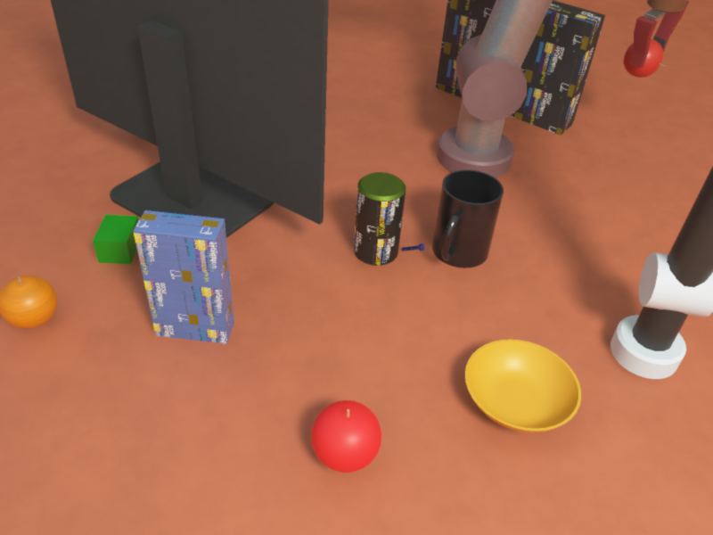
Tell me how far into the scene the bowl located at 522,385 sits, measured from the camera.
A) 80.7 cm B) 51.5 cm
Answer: A
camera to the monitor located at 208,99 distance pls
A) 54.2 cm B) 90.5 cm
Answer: B
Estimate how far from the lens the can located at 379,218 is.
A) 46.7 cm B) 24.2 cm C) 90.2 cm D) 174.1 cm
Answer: C
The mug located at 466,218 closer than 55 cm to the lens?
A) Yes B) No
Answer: B
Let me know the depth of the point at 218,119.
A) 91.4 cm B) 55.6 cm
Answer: A
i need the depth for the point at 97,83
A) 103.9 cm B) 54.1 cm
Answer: A
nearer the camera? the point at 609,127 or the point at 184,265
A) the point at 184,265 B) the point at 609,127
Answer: A
